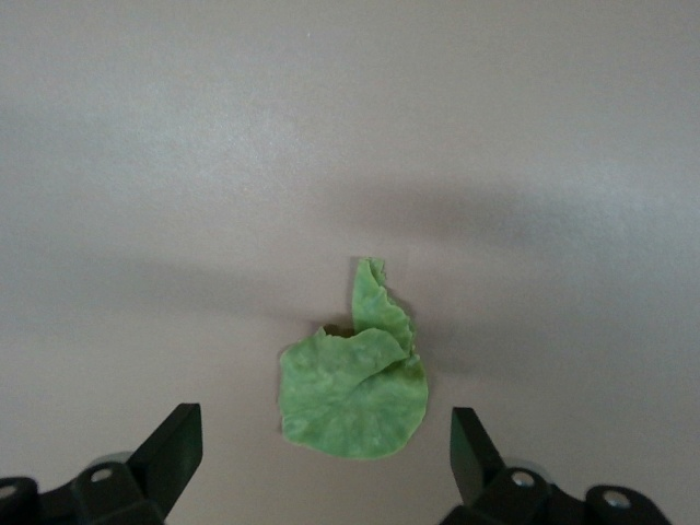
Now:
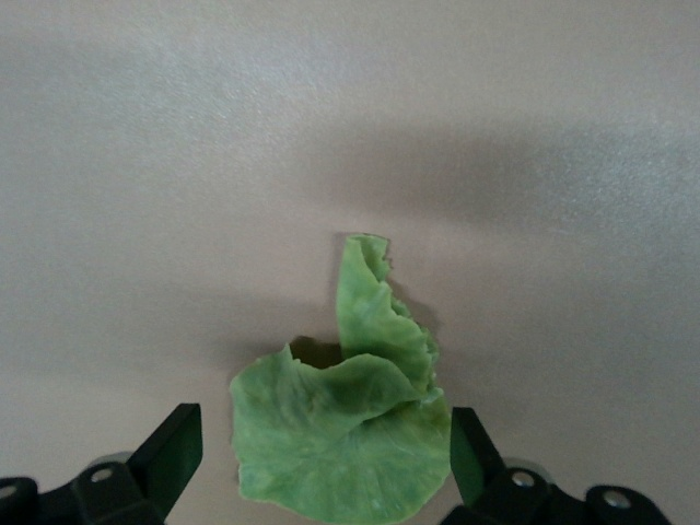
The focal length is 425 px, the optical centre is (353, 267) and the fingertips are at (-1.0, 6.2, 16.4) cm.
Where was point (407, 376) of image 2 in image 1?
[398, 343]
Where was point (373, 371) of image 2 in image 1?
[377, 339]
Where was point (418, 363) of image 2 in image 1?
[403, 337]
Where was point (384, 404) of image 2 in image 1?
[384, 363]
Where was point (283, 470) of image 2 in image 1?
[315, 417]
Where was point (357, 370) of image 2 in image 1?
[367, 339]
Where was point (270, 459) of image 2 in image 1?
[307, 409]
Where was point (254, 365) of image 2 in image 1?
[298, 344]
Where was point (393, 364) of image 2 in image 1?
[390, 335]
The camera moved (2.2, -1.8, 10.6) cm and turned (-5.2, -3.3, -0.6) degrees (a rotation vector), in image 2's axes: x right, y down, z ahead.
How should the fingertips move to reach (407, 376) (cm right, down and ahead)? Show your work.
Match in image 1: (398, 343)
Lens distortion: small
Corrected for the turn = (398, 343) rotated by (5.2, 3.3, 0.6) degrees = (422, 305)
Disparity in y = 305 - 376 = -71 px
Pixels from centre = 305 - 267 = 38 px
Depth = (focal length * move down - pixels from centre * move ahead) / disparity = (425 * (-1.8) - 38 * 10.6) / (-71) = (-765 - 402.8) / (-71) = -1167.8 / (-71) = 16.4 cm
Right of the camera = (x - centre x) * depth / focal length = (407 - 353) * 16.4 / 425 = 2.1 cm
Down from the camera = (y - centre y) * depth / focal length = (376 - 267) * 16.4 / 425 = 4.2 cm
From the fingertips = (right, down, depth) - fingertips = (2.1, 4.2, 16.4) - (-1.0, 6.2, 16.4) = (3.1, -2.0, 0.0) cm
Is that point where the fingertips would close? no
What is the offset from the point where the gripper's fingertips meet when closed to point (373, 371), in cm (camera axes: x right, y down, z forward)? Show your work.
Match in image 1: (377, 339)
Lens distortion: small
Corrected for the turn = (377, 339) rotated by (5.2, 3.3, 0.6) degrees = (401, 300)
Disparity in y = 300 - 371 = -71 px
Pixels from centre = 300 - 267 = 33 px
Depth = (focal length * move down - pixels from centre * move ahead) / disparity = (425 * (-1.8) - 33 * 10.6) / (-71) = (-765 - 349.8) / (-71) = -1114.8 / (-71) = 15.7 cm
Right of the camera = (x - centre x) * depth / focal length = (373 - 353) * 15.7 / 425 = 0.7 cm
Down from the camera = (y - centre y) * depth / focal length = (371 - 267) * 15.7 / 425 = 3.8 cm
From the fingertips = (right, down, depth) - fingertips = (0.7, 3.8, 15.7) - (-1.0, 6.2, 16.4) = (1.7, -2.4, -0.7) cm
Is that point where the fingertips would close? no
